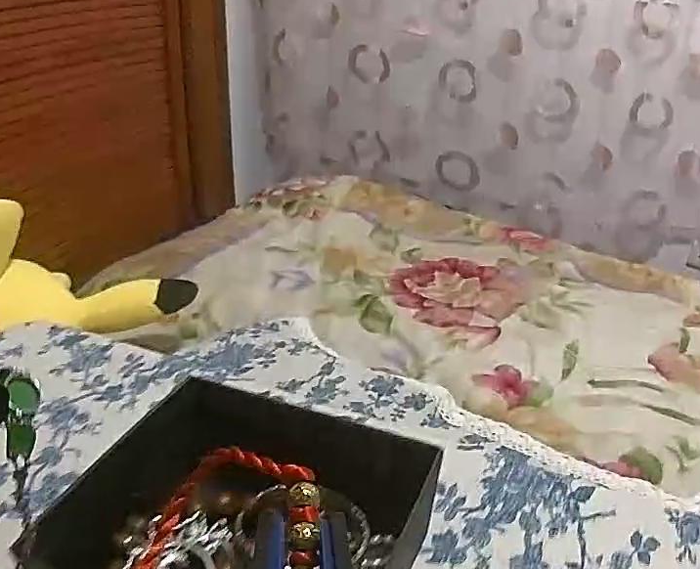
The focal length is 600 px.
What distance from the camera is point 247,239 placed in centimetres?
121.2

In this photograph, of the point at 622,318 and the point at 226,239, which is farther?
the point at 226,239

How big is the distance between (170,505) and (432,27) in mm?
1965

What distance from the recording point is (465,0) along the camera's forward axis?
1.828 m

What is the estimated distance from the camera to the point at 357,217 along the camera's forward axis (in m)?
1.355

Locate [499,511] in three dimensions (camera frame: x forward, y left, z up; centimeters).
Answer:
(28.0, -7.6, -11.1)

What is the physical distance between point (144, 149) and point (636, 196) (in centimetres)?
151.9

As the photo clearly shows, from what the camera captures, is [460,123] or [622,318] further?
[460,123]

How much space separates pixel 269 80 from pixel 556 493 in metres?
2.189

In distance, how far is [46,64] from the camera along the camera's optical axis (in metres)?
0.931

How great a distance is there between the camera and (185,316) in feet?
3.007

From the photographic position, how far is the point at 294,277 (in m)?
1.108

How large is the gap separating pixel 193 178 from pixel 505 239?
2.418ft

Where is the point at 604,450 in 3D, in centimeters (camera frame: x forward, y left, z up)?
(72.0, -33.8, -20.5)

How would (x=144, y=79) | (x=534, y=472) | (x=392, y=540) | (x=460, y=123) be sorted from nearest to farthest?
(x=392, y=540) → (x=534, y=472) → (x=144, y=79) → (x=460, y=123)

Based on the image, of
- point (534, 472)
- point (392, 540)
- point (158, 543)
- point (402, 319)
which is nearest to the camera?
point (158, 543)

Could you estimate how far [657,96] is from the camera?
5.535 feet

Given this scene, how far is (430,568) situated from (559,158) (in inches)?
73.96

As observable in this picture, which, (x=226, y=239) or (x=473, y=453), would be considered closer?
(x=473, y=453)

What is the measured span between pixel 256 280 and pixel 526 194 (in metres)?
1.258

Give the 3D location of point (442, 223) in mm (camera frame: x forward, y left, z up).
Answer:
(1390, -214, 145)

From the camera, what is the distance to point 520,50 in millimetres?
1824

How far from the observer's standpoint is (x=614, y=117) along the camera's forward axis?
1779 millimetres
